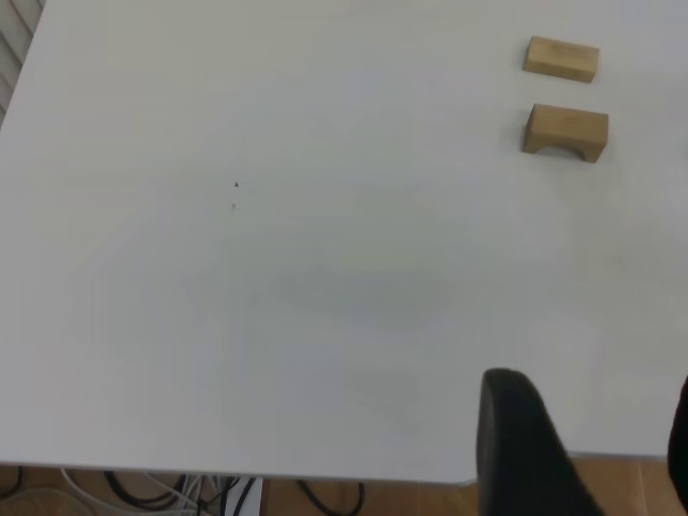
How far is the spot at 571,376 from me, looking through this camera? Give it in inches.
18.7
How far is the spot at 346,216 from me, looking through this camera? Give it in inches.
20.9
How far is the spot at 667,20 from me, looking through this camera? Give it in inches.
24.1
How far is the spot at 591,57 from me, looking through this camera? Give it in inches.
22.7
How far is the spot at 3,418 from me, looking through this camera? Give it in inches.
18.4
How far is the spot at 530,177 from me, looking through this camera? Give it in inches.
21.5
